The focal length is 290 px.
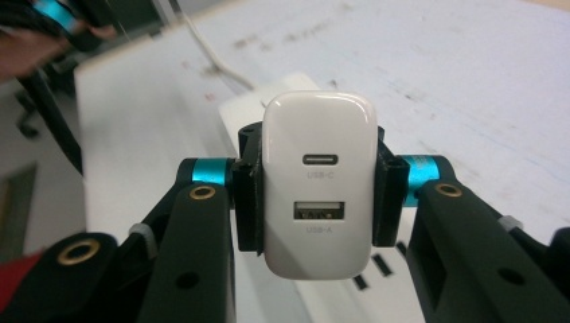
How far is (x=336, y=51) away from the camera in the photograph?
1.106ft

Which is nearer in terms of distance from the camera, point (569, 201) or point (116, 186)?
point (569, 201)

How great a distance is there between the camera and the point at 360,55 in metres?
0.32

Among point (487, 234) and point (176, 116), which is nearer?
point (487, 234)

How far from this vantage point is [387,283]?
141 mm

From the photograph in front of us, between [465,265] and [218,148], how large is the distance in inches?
9.56

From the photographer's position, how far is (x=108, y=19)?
0.16m

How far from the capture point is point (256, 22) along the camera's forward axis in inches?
17.07

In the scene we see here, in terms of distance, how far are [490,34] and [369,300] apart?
310mm

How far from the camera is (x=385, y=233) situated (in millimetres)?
83

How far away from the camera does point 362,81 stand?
0.29 m

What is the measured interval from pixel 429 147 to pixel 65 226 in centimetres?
134.9

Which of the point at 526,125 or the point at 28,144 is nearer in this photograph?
the point at 526,125

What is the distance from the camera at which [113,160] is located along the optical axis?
294mm

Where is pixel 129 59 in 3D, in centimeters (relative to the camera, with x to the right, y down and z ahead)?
(-23.5, -15.4, 44.1)

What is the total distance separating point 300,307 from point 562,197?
0.574 feet

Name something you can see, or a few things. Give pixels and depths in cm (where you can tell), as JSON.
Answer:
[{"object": "white USB charger", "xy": [320, 182]}, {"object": "strip", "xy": [249, 106], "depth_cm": 25.4}]

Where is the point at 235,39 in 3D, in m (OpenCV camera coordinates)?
(-0.068, -0.170, 0.408)
